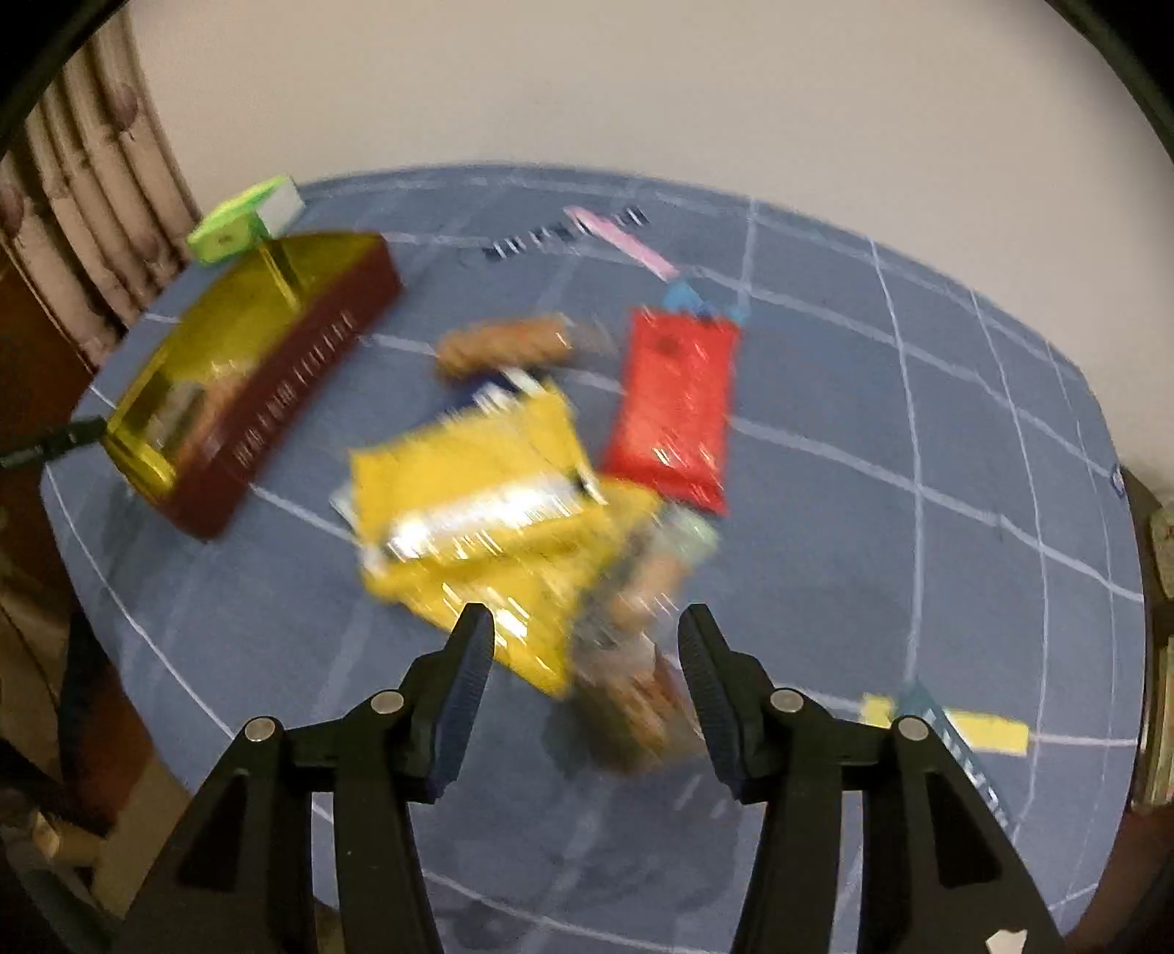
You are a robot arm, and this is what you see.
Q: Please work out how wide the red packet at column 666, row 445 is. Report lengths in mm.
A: Around 51 mm
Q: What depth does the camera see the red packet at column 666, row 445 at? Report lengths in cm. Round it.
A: Around 20 cm
